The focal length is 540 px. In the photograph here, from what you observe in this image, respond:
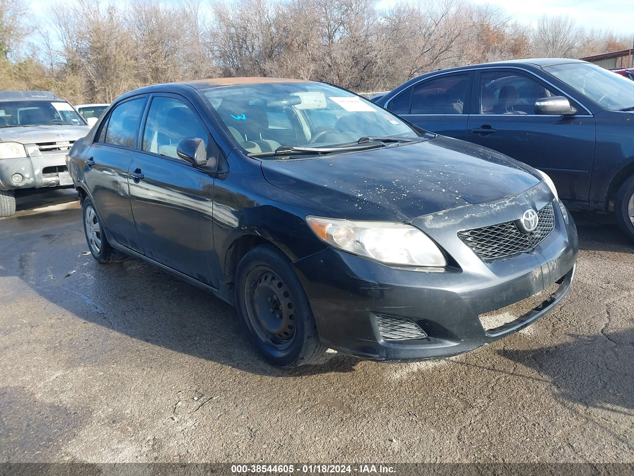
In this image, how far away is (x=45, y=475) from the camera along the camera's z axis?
7.92ft

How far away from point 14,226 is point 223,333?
17.4ft

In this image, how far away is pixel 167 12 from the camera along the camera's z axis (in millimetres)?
34375

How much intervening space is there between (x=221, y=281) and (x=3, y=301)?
2419 mm

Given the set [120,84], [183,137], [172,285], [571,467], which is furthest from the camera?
[120,84]

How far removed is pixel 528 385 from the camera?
2816mm

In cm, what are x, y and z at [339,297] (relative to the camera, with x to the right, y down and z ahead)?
(11, 29, 258)

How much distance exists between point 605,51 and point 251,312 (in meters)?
62.3

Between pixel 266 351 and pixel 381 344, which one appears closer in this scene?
pixel 381 344

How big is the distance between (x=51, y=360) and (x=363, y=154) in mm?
2420

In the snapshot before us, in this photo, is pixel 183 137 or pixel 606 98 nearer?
pixel 183 137

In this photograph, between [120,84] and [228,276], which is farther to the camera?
[120,84]

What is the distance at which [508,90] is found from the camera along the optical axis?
17.9 feet

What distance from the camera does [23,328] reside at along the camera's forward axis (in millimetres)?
4023

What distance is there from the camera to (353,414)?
2701mm

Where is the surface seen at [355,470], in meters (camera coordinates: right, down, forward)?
(0.17, 1.00, 2.31)

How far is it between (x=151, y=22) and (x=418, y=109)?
32.0 m

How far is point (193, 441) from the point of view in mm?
2582

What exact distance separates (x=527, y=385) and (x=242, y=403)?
1.51 meters

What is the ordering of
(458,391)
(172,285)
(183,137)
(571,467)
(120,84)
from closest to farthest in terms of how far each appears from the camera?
(571,467) < (458,391) < (183,137) < (172,285) < (120,84)

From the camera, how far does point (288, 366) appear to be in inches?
119

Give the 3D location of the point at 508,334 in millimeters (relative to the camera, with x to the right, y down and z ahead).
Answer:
(991, 499, 2764)

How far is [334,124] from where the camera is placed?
383 centimetres
